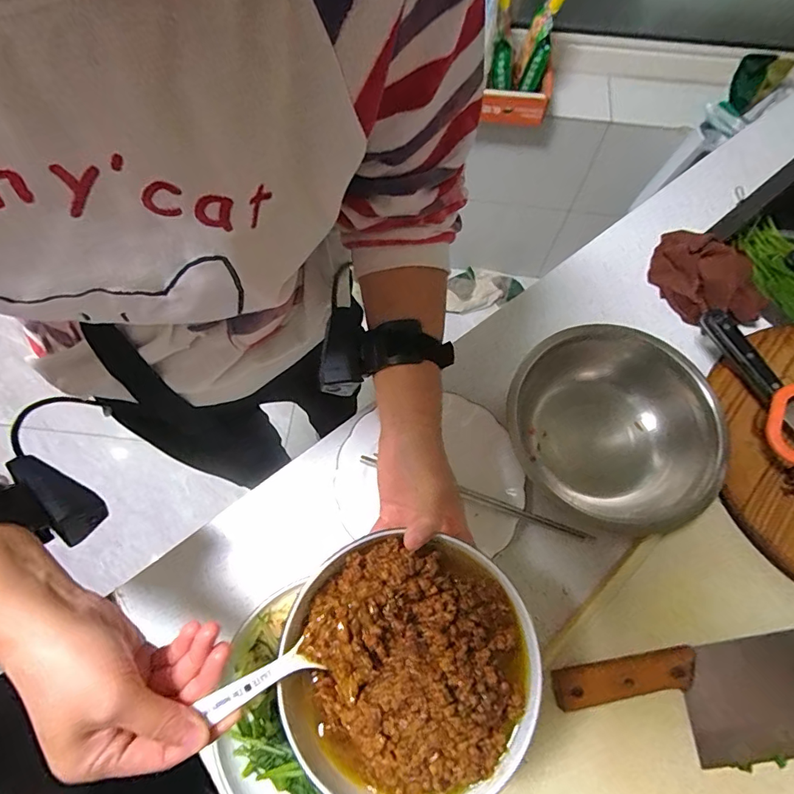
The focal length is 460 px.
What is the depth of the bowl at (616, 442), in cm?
47.8
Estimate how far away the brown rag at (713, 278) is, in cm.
56.6
